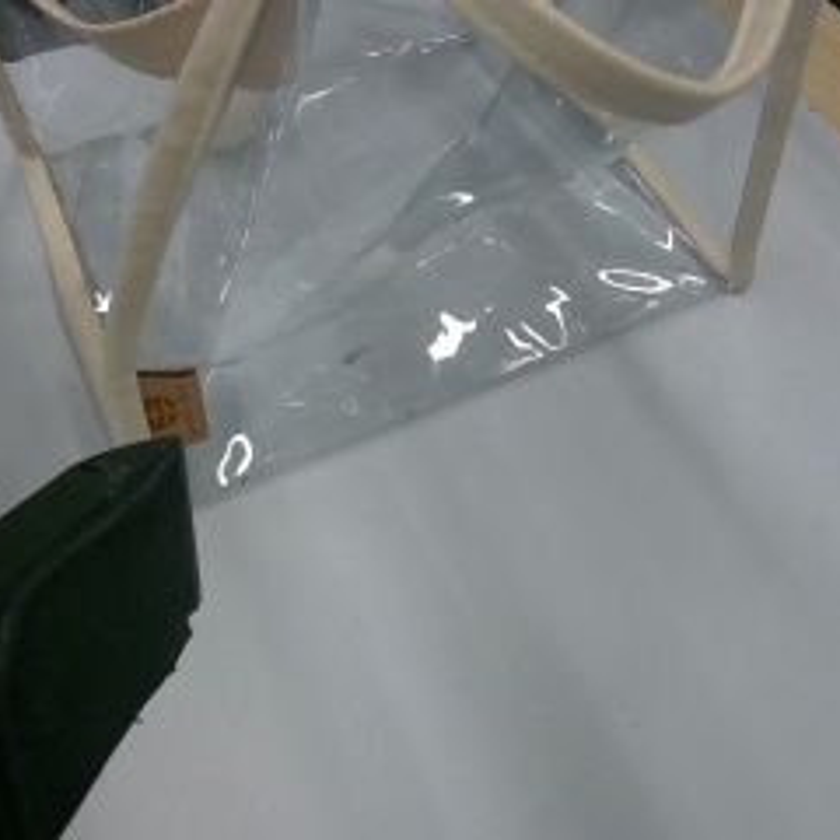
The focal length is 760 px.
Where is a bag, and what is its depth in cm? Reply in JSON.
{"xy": [365, 204], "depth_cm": 33.5}
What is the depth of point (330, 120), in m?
0.362
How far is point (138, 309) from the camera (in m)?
0.206
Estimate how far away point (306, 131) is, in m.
0.358
